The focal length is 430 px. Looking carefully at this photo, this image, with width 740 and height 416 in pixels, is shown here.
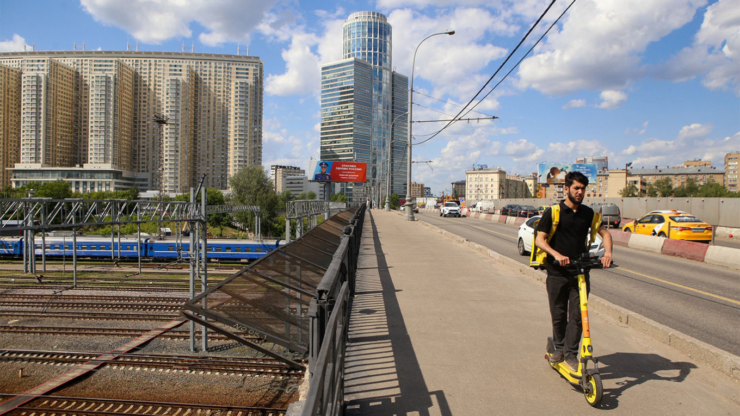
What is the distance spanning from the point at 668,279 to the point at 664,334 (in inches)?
264

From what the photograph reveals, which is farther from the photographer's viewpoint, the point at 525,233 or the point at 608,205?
the point at 608,205

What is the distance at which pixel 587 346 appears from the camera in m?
3.56

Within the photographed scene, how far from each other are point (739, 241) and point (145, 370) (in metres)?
26.3

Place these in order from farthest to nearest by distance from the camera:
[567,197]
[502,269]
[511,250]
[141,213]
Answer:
[511,250] → [141,213] → [502,269] → [567,197]

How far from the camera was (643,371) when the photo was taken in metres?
4.26

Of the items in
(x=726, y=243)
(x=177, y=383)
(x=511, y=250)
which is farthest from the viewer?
(x=726, y=243)

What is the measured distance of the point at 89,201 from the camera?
11.5m

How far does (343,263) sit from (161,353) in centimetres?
760

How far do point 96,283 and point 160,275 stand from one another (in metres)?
4.14

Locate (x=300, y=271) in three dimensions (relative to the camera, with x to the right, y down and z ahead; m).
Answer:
(-0.87, 0.79, 5.34)

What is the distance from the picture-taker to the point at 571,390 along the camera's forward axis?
3842mm

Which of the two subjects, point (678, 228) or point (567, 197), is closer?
point (567, 197)

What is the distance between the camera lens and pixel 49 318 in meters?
14.6

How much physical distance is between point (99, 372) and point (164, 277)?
47.6ft

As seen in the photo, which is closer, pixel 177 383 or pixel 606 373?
pixel 606 373

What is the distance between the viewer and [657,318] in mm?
6832

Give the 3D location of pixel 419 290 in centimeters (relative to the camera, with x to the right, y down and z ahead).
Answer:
(93, 154, 796)

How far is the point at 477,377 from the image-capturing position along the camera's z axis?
13.3 feet

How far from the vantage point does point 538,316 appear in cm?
623

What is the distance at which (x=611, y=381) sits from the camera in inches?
159

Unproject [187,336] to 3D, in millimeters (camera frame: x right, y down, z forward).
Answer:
(-5091, 3596, 11930)

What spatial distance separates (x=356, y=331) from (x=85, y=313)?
12.4 m
